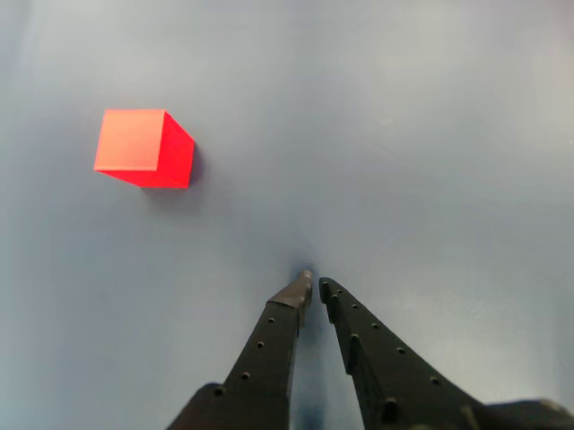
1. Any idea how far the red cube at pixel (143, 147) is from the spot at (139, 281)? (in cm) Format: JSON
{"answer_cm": 8.3}
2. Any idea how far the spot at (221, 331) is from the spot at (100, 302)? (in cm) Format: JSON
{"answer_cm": 8.1}
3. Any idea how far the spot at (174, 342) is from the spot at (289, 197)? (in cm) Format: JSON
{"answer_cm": 11.2}
